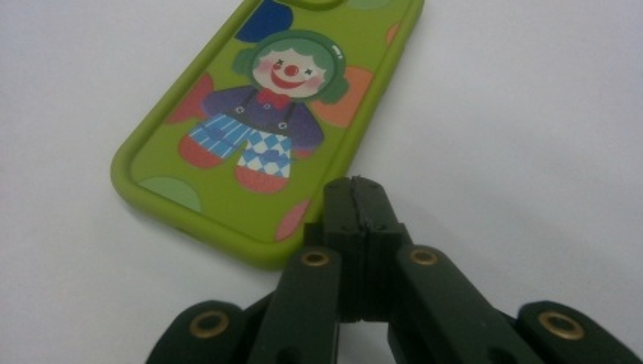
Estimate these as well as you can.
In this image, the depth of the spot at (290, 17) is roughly fifteen centimetres.
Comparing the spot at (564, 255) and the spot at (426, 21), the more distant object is the spot at (426, 21).
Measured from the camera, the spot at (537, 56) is fifteen centimetres away.
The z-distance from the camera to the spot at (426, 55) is fifteen centimetres.
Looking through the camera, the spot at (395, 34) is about fifteen centimetres away.
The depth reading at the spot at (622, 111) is fourteen centimetres.
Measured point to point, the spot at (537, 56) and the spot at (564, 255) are ten centimetres apart.
